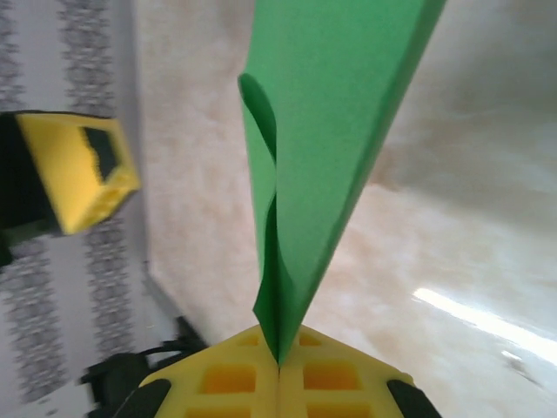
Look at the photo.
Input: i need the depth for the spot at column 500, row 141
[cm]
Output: 15.2cm.
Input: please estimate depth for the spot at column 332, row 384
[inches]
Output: 2.8in.
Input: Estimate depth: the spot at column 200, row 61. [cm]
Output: 38.5cm.
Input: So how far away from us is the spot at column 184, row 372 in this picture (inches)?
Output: 2.6in.
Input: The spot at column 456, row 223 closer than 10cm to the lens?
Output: No.
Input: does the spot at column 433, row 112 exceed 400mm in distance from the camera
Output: No.
